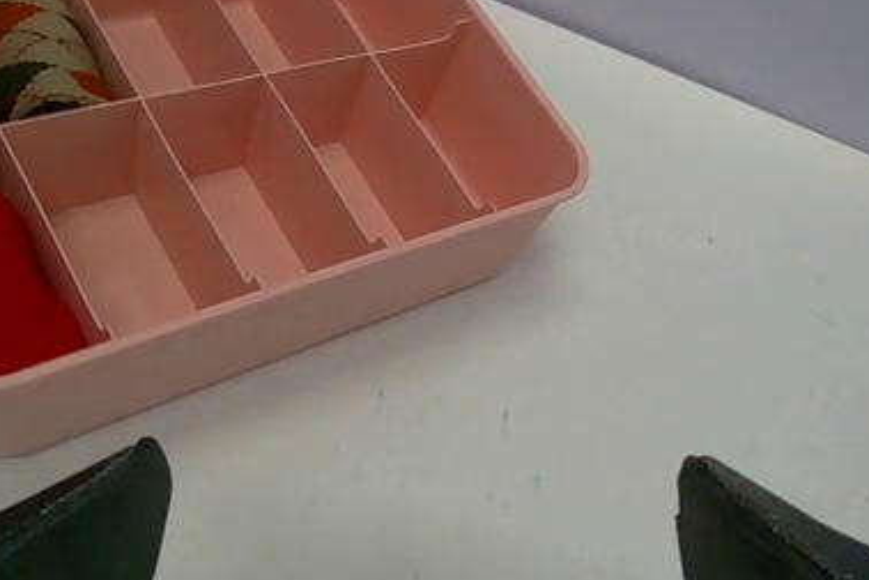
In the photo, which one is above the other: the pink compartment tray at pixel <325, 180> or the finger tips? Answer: the pink compartment tray at pixel <325, 180>
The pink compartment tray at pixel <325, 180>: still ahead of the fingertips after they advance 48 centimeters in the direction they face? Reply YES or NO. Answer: NO
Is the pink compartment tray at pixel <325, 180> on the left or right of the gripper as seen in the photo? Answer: left
